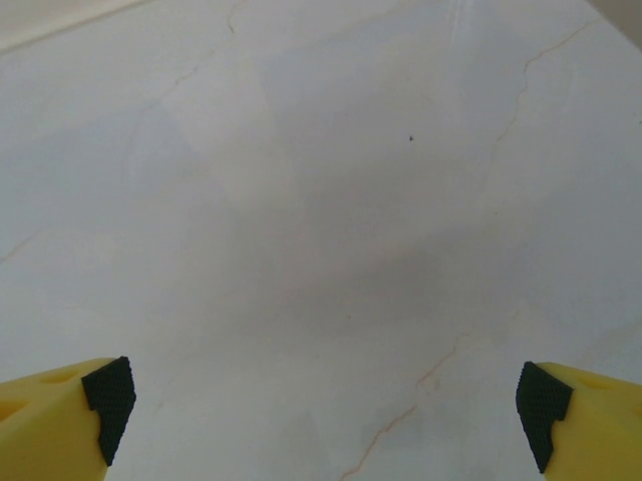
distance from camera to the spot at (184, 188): 260 millimeters
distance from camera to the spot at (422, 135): 249 millimeters
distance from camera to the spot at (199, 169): 265 millimeters
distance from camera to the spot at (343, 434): 182 millimeters
